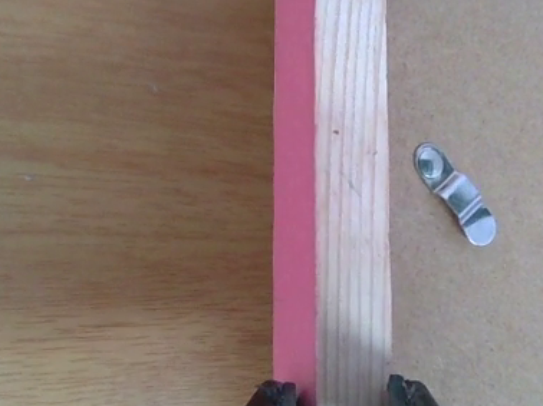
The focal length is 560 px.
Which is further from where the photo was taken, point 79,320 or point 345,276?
point 79,320

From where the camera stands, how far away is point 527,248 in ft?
0.61

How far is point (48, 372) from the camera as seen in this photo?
162 mm

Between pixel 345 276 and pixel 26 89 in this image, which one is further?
pixel 26 89

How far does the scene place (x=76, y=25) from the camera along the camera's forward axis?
0.556 feet

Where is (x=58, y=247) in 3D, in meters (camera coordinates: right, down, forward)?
(-0.059, 0.013, 0.165)

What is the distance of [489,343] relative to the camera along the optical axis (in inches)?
6.88

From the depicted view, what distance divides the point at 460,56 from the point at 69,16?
0.403 ft

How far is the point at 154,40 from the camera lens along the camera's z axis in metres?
0.17

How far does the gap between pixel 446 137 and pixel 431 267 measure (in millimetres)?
44

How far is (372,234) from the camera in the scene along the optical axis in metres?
0.09

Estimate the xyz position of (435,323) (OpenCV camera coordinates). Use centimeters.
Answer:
(5.1, 3.8, 17.0)

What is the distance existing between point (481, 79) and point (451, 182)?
4.0cm

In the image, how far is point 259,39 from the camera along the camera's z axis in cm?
18.1

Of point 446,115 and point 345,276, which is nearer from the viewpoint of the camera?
point 345,276

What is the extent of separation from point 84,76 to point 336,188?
0.11 m

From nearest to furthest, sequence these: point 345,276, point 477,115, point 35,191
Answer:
point 345,276 < point 35,191 < point 477,115

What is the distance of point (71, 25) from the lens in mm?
169

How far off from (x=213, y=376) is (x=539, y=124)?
0.14m

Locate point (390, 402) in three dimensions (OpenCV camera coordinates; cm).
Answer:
(1.7, 2.9, 8.0)

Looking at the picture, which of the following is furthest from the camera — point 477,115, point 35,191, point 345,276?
point 477,115

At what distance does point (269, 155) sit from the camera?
0.590 feet

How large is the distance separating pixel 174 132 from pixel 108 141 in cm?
1.9
